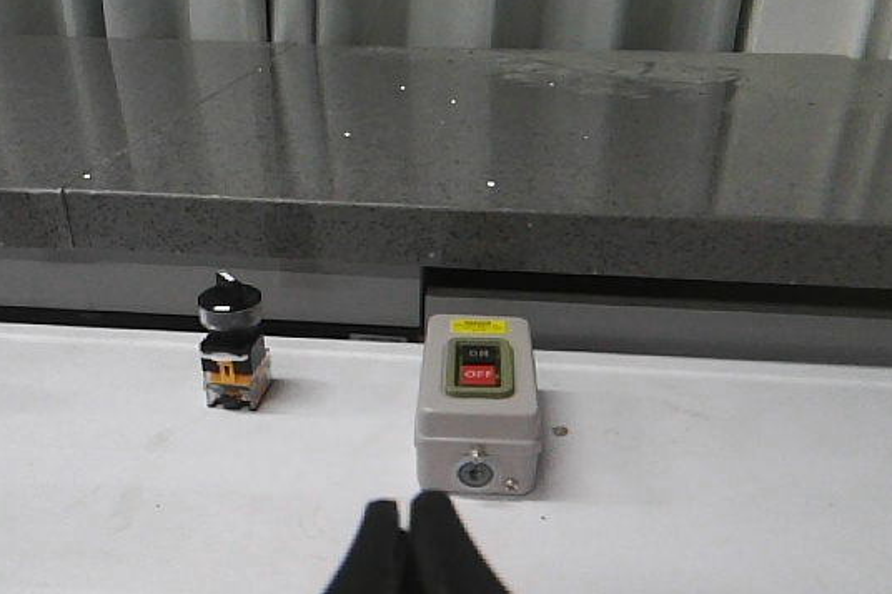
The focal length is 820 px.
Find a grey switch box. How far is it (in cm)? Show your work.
Location: (481, 406)
Endpoints: (418, 403), (539, 408)
Size in pixels = sqrt((539 - 418)^2 + (408 - 403)^2) = 121 px
Real size: about 5.6 cm
Distance = focal length * real size / size in pixels = 820 * 5.6 / 121 = 38.0 cm
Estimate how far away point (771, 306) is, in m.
0.508
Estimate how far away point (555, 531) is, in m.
0.379
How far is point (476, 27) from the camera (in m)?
1.059
